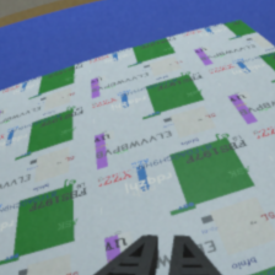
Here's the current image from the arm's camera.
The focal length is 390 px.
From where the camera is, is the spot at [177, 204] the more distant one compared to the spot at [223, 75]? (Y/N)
N
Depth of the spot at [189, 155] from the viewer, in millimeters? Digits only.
168
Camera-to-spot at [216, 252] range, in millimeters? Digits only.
122
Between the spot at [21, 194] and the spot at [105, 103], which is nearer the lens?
spot at [21, 194]
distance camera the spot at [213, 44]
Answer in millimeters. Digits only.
258
